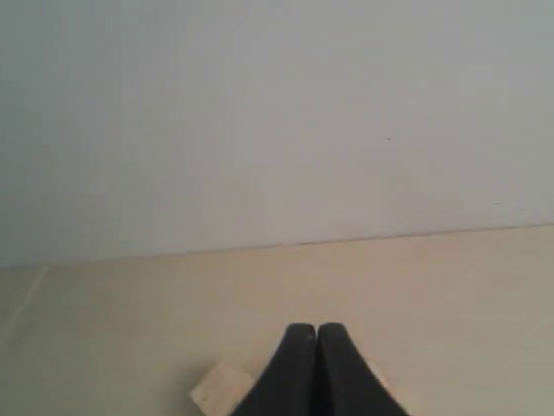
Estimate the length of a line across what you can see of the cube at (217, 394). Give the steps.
Actual size ≈ 6.6 cm
Edges: (202, 412), (239, 369)
Size in the image = √((239 - 202)² + (412 - 369)²) = 57 px
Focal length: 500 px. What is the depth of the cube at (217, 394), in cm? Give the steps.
Depth = focal length · actual size / size in the image = 500 · 6.6 / 57 = 57.9 cm
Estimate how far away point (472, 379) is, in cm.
51.3
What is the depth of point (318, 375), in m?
0.10
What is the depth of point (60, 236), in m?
0.88
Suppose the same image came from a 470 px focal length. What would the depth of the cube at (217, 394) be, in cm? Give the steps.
Depth = focal length · actual size / size in the image = 470 · 6.6 / 57 = 54.4 cm
